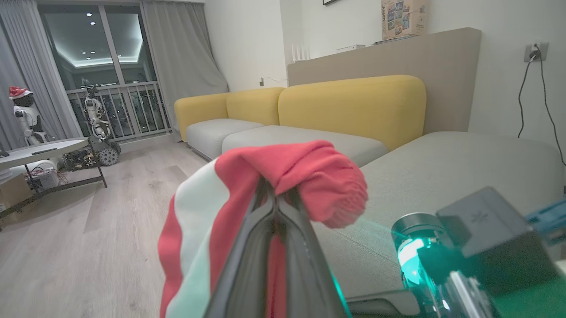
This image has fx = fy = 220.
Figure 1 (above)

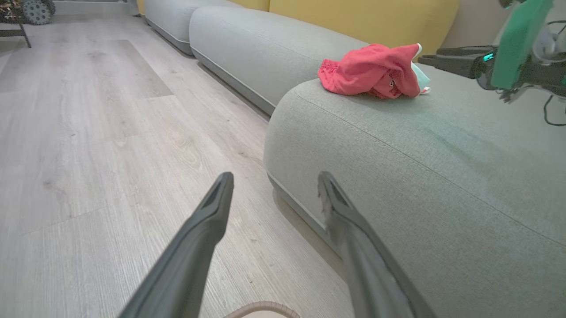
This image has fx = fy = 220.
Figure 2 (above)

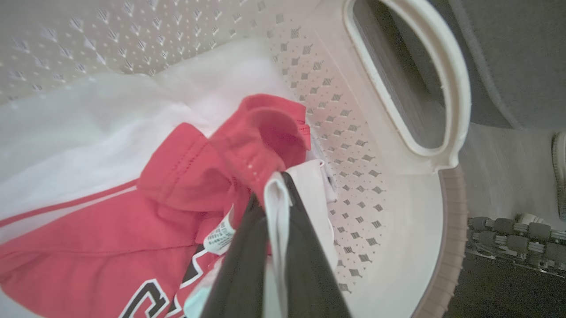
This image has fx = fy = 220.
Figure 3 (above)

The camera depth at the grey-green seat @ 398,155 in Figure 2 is 0.34 meters.
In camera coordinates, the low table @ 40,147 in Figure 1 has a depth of 1.57 meters.
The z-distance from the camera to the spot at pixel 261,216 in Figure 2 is 0.61 meters.
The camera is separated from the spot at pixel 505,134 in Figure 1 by 1.17 meters.
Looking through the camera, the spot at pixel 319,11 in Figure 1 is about 2.20 meters away.
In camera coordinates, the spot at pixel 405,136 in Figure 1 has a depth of 1.21 meters.
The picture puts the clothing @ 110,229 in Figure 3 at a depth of 0.14 meters.
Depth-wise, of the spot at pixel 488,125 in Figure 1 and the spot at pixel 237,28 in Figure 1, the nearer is the spot at pixel 488,125 in Figure 1.
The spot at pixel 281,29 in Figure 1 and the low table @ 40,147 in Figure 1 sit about 2.34 meters from each other.
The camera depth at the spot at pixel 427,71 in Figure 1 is 1.24 meters.
